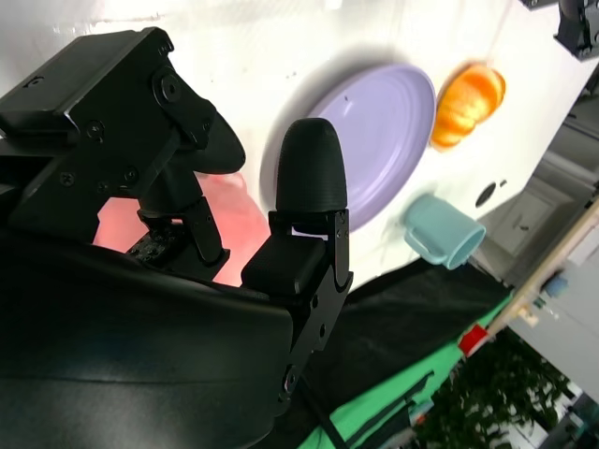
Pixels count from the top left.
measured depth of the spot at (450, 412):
167.0 inches
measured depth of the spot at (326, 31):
11.0 inches
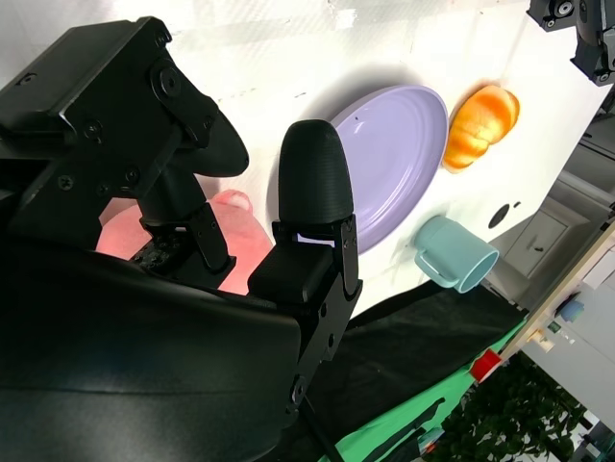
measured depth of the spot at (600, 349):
83.1 inches
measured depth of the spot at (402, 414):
35.5 inches
